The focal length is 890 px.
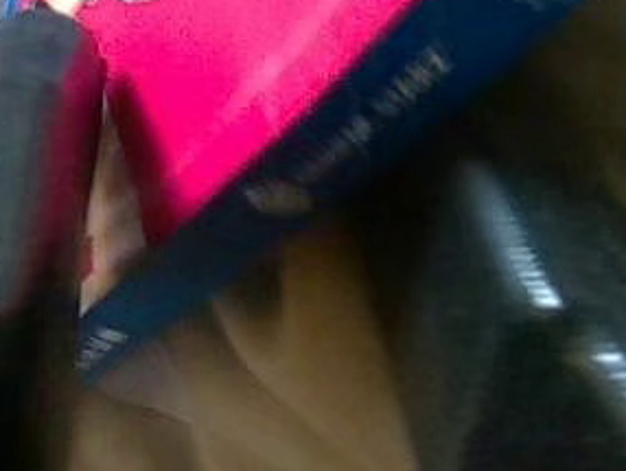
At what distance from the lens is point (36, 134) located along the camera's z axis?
0.229 ft

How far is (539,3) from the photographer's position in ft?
0.208

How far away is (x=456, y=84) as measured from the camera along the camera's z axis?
68 mm

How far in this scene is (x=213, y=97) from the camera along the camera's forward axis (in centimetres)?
8.2

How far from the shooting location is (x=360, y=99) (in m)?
0.069

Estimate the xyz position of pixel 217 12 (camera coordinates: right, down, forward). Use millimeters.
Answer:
(-9, -22, 83)

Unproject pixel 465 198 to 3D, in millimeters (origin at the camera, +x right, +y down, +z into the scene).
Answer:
(11, -3, 67)

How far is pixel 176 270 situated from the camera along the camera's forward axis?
9.1 cm

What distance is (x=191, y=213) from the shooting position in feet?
0.276

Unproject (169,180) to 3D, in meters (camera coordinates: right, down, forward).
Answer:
(-0.015, -0.005, 0.087)

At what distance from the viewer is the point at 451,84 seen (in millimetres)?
68

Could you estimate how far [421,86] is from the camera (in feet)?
0.224
